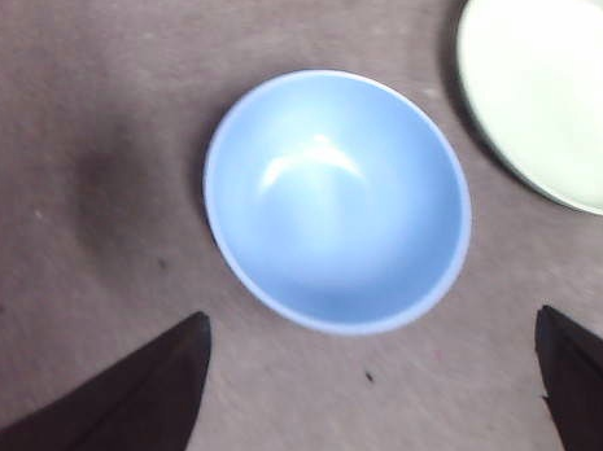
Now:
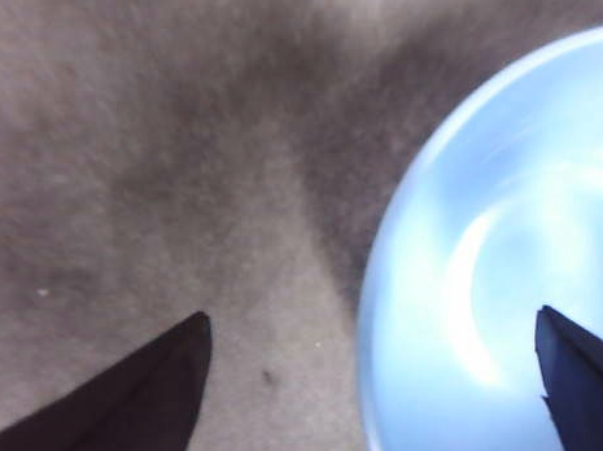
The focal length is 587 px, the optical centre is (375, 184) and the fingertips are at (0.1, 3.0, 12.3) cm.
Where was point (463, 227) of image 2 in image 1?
[256, 177]
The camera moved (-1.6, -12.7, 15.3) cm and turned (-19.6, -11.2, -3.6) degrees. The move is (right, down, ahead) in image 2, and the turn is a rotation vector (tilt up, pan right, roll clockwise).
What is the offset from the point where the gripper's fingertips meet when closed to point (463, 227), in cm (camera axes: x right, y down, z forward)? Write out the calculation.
In image 1: (256, 177)
Lens distortion: small
Corrected for the turn = (256, 177) rotated by (19.6, 11.2, 3.6) degrees = (377, -35)
Disparity in y = -35 - 227 = -262 px
Pixels from centre = -35 - 184 = -219 px
Depth = (focal length * move down - pixels from centre * move ahead) / disparity = (587 * (-12.7) - (-219) * 15.3) / (-262) = (-7454.9 - (-3350.7)) / (-262) = -4104.2 / (-262) = 15.7 cm
Right of the camera = (x - centre x) * depth / focal length = (463 - 375) * 15.7 / 587 = 2.4 cm
Down from the camera = (y - centre y) * depth / focal length = (227 - 184) * 15.7 / 587 = 1.2 cm
From the fingertips = (right, down, depth) - fingertips = (2.4, 1.2, 15.7) - (0.1, 3.0, 12.3) = (2.3, -1.8, 3.4) cm
Would closing now pinch that exact spot? no
